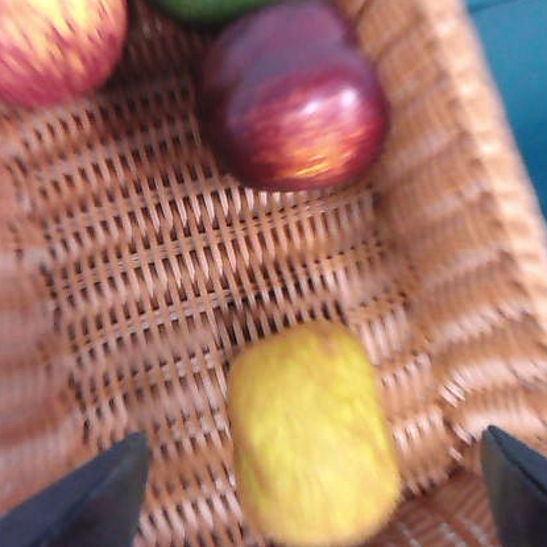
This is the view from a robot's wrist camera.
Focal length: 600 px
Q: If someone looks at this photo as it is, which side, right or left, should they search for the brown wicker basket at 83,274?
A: left
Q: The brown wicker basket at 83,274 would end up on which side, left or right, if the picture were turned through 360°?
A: left
